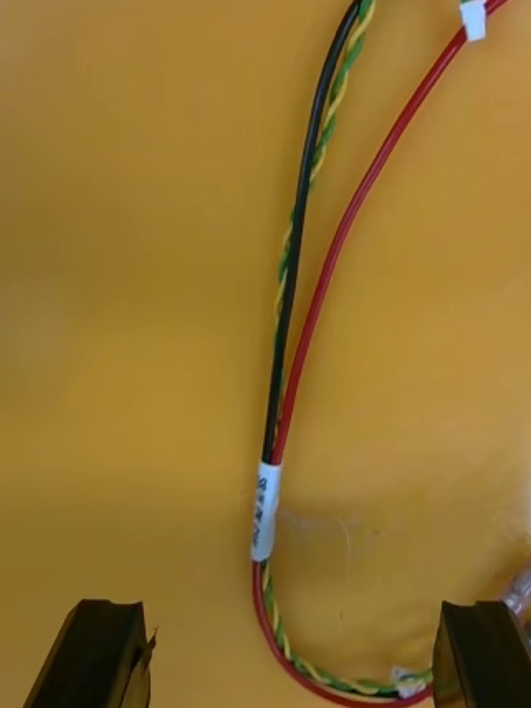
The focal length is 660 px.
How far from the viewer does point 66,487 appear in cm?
14.2

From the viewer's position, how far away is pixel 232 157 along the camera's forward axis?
11.3cm

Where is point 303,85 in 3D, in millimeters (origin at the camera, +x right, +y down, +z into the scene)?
(6, -46, 107)

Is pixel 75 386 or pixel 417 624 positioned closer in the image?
pixel 75 386

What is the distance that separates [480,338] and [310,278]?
3.5cm

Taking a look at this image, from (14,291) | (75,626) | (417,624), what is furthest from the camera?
(417,624)

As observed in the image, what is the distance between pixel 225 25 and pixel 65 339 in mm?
65

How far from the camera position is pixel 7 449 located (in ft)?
0.454

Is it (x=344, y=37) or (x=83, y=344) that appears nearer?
(x=344, y=37)

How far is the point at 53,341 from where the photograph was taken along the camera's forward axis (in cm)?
12.8

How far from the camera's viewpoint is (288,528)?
0.144 meters

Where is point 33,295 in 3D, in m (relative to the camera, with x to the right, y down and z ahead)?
(-0.044, -0.011, 0.125)

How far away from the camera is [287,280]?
0.121 metres

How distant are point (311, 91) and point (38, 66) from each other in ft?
0.152

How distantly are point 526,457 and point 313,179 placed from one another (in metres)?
0.073

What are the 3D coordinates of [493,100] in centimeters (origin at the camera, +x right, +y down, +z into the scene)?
(3.9, -4.3, 10.7)

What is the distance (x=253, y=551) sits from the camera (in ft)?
0.474

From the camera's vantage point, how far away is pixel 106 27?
0.105 meters

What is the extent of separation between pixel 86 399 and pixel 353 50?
83mm

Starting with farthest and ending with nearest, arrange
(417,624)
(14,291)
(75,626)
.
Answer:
(417,624)
(14,291)
(75,626)

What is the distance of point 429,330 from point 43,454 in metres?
0.082

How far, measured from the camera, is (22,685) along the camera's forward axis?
0.541 ft

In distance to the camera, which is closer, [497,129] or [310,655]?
[497,129]
